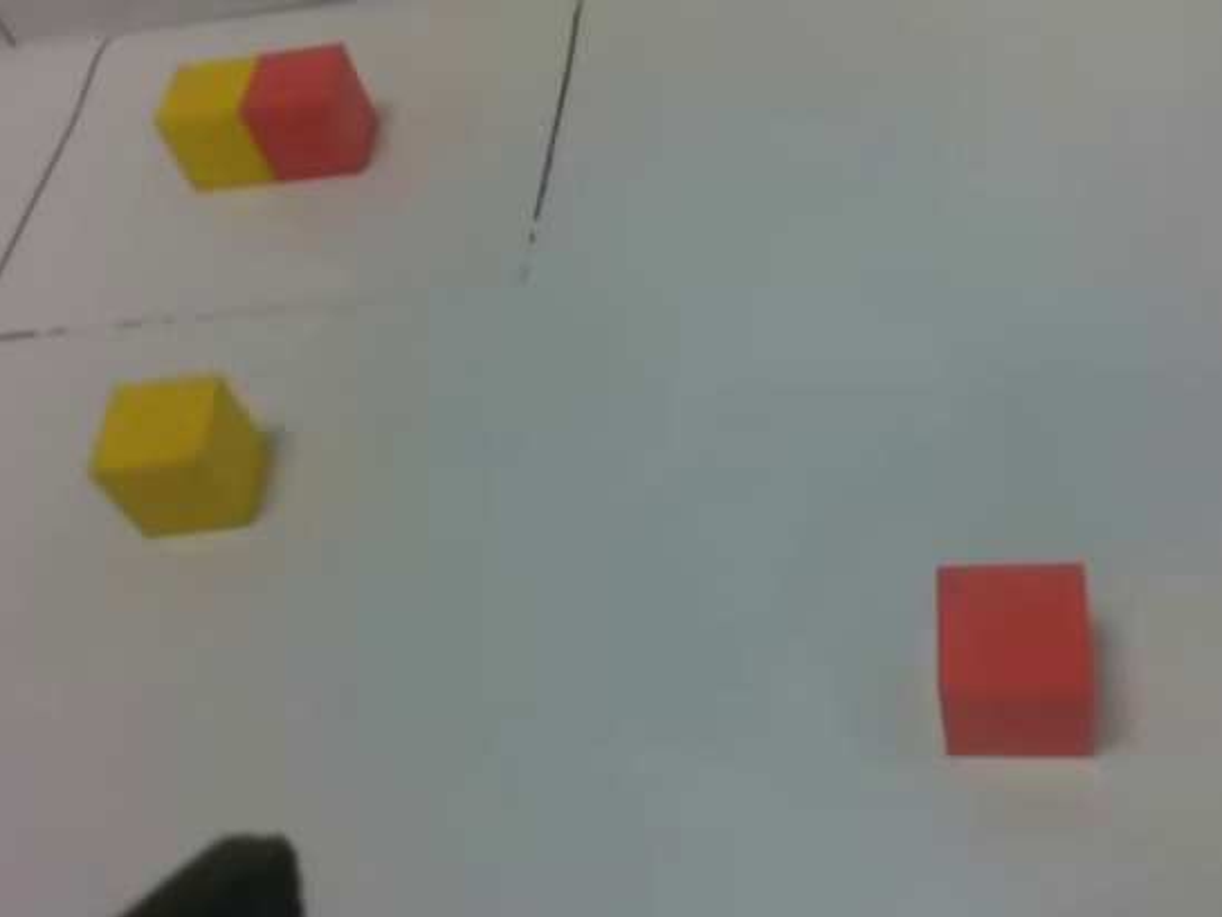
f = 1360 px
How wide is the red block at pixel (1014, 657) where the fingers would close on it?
4.1 cm
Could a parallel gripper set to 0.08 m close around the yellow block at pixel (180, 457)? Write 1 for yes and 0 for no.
1
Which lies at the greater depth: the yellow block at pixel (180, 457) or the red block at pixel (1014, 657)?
The yellow block
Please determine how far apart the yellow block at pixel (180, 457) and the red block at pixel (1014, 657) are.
28.1 cm
